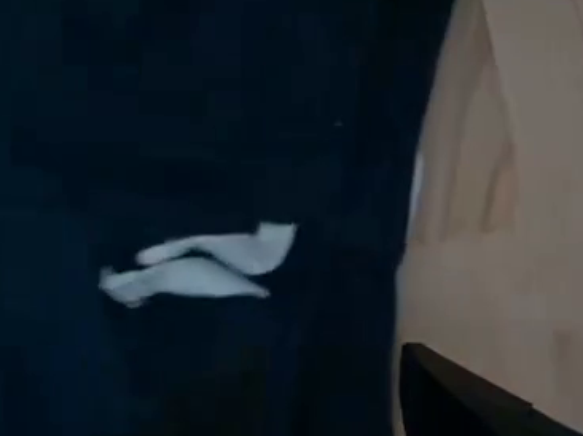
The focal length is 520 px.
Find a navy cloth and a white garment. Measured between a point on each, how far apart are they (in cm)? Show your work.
Navy cloth: at (34, 129), depth ≈ 17.0 cm
White garment: at (250, 253), depth ≈ 16.6 cm
Difference in the image plane ≈ 8.4 cm
Depth difference = 17.0 − 16.6 = 0.4 cm
Total distance = √(difference in the image plane² + depth difference²) = √(8.4² + 0.4²) = 8.4 cm
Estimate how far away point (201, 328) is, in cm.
16.8
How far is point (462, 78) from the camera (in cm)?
16.6
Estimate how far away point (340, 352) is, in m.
0.165
